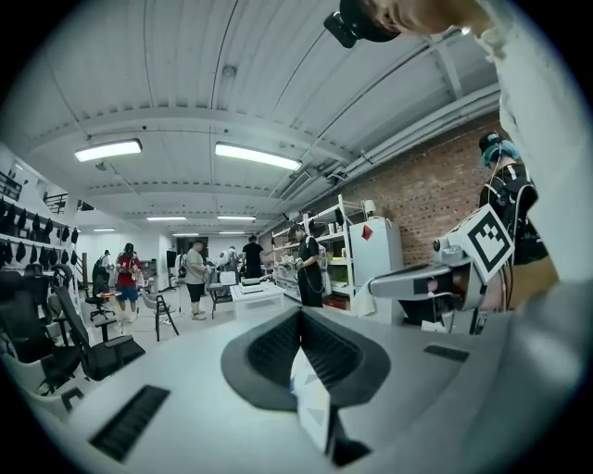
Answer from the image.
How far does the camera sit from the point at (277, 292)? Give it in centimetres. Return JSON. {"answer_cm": 154.8}
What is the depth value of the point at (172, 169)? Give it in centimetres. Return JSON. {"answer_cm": 199.8}
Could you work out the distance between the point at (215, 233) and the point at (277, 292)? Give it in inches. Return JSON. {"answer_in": 187.4}
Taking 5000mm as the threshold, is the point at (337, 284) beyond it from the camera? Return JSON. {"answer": false}
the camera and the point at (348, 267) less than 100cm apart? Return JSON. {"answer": false}
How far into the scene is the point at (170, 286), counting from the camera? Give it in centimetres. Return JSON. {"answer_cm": 455.0}
